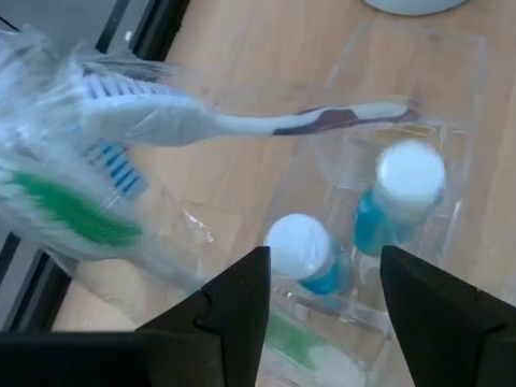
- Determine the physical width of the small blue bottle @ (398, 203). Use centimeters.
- 2.1 cm
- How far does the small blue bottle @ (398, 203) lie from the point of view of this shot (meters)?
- 0.115 m
